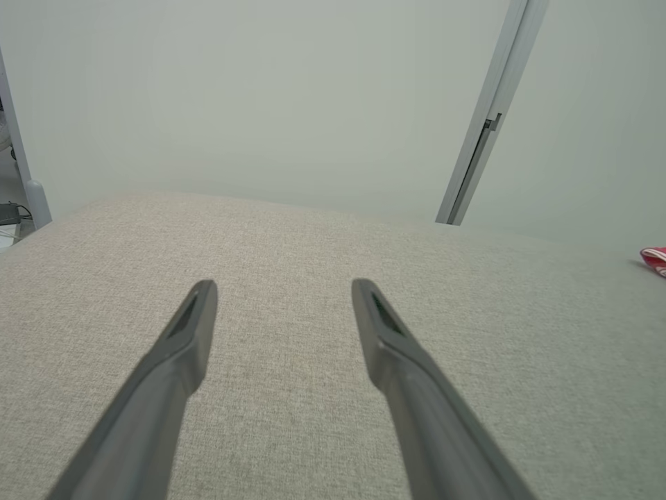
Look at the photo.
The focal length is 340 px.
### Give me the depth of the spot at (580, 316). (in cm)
34.1 cm

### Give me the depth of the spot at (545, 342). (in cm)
29.6 cm

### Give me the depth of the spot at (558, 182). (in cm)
82.1 cm

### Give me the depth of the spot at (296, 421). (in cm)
19.6 cm

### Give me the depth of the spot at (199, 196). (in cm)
50.1 cm

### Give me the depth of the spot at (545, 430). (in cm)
22.3 cm

